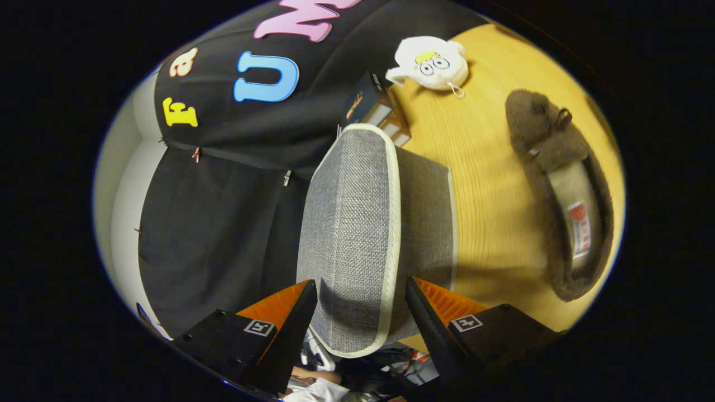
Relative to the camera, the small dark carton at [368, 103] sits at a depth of 318mm.
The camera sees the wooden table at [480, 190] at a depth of 219mm.
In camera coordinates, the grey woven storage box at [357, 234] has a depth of 143mm.
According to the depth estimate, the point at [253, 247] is 941mm from the camera.
